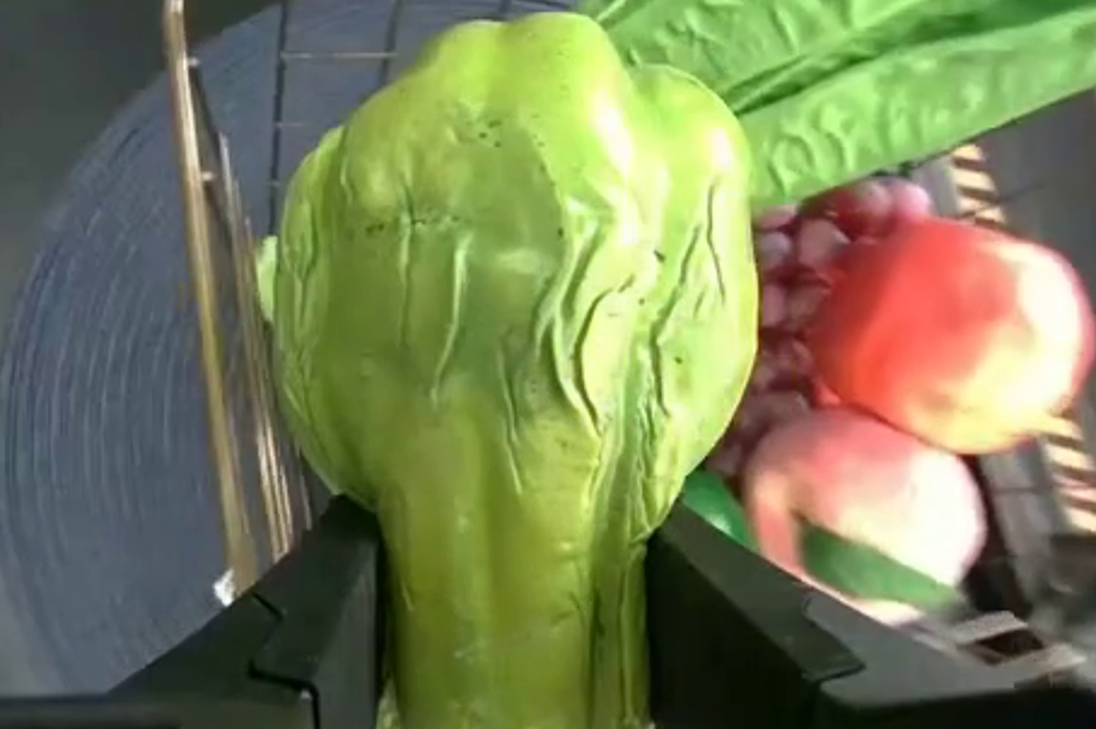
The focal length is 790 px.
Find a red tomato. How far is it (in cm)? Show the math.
Pixel: (954, 327)
Endpoints: (912, 430), (1001, 235)
Span in the image = √((1001 - 912)² + (430 - 235)²) = 214 px
True span ≈ 6.3 cm
Distance from the camera = focal length × true span / span in the image = 790 × 6.3 / 214 = 23.3 cm
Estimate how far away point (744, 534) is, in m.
0.260
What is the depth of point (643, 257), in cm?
8.6
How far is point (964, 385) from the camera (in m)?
0.227
